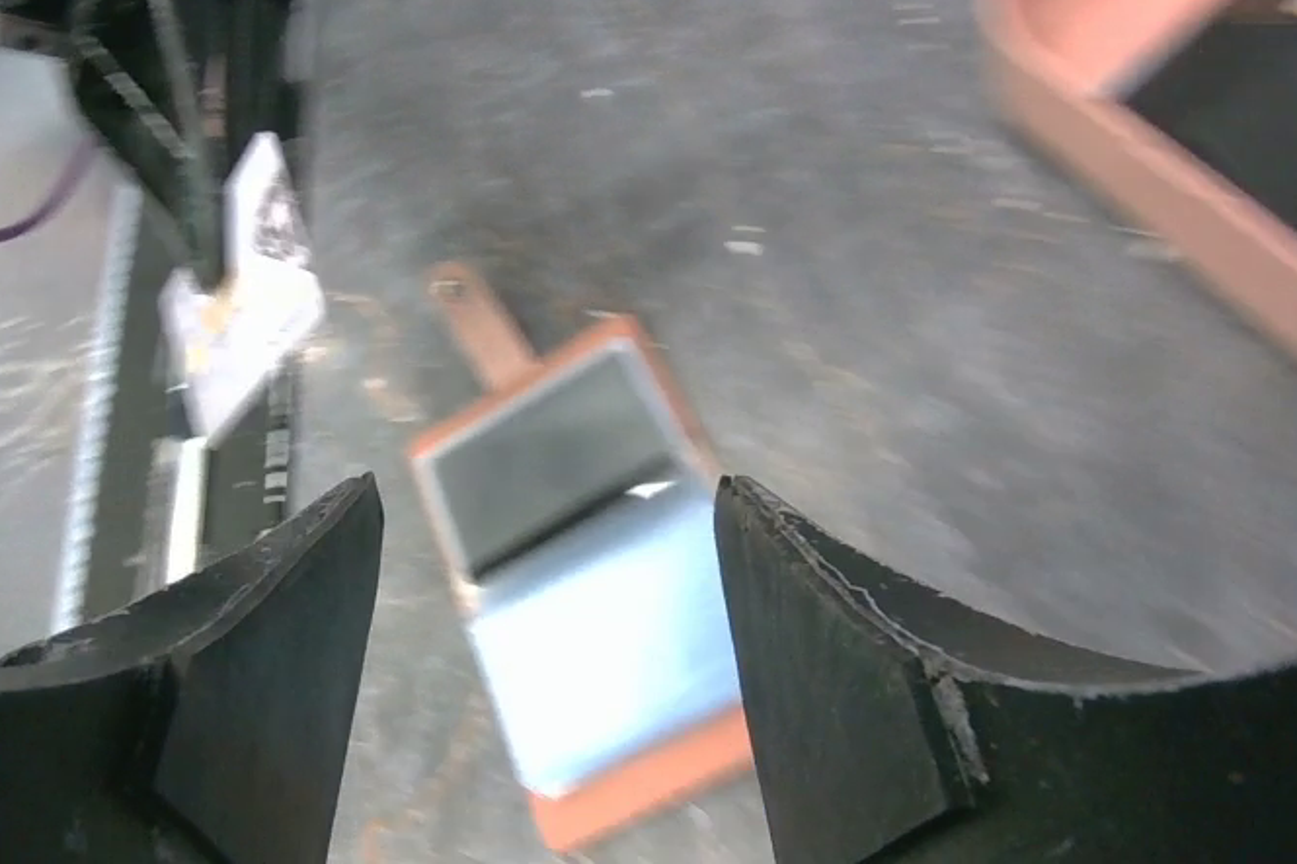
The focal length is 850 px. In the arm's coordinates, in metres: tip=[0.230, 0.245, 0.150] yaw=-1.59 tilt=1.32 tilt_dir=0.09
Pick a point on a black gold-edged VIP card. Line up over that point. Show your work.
Black gold-edged VIP card: pixel (1262, 94)
Spot straight below the gripper: (731, 614)
Offset right in the picture ≈ 0.175 m
Offset up in the picture ≈ 0.139 m
Picture right, in the arm's axes = (cos(yaw), sin(yaw)) = (cos(-1.59), sin(-1.59)) = (-0.019, -1.000)
Picture up, in the arm's axes = (-sin(yaw), cos(yaw)) = (1.000, -0.019)
Move = offset right × picture right + offset up × picture up = 0.175 × (-0.019, -1.000) + 0.139 × (1.000, -0.019) = (0.136, -0.178) m
Goal = tip + move = (0.230, 0.245) + (0.136, -0.178) = (0.366, 0.067) m
Distance to move = √(0.136² + (-0.178)²) = 0.224 m
Lined up to begin with (within 0.02 m)? 0.224 ≥ 0.02, so no
